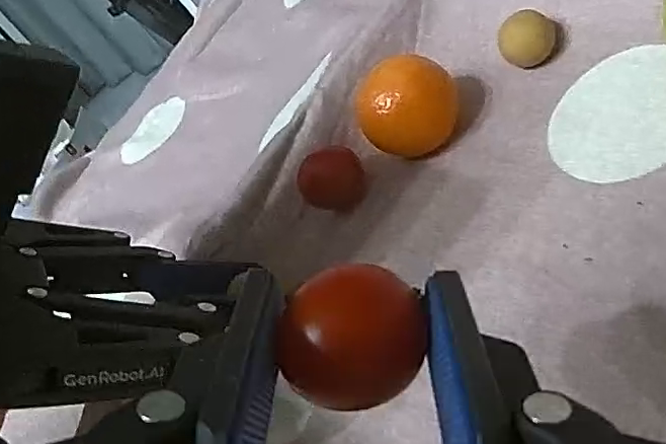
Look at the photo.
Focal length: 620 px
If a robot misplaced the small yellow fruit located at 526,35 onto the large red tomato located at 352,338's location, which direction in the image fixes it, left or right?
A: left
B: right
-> B: right
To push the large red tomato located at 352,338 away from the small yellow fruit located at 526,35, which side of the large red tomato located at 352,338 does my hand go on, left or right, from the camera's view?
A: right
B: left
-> A: right
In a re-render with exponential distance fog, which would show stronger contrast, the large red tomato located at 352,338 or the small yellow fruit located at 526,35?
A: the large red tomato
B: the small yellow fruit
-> A: the large red tomato
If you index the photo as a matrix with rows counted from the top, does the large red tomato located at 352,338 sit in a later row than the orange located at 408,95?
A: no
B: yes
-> B: yes
